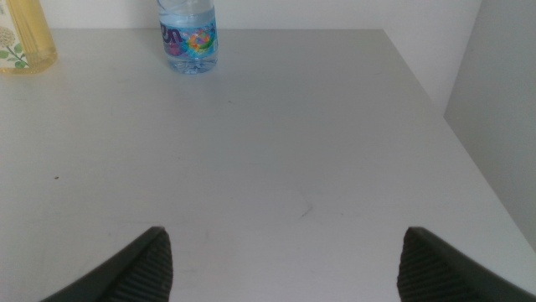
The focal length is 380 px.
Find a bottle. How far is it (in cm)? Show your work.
Pixel: (187, 15)
Edges: (163, 38), (216, 32)
Size in the image = √((216 - 163)² + (38 - 32)²) = 53 px
Physical size ≈ 6.5 cm
Distance from the camera = focal length × physical size / size in the image = 380 × 6.5 / 53 = 46.6 cm
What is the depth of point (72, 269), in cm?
25.1
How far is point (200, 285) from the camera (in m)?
0.244
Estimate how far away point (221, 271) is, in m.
0.252
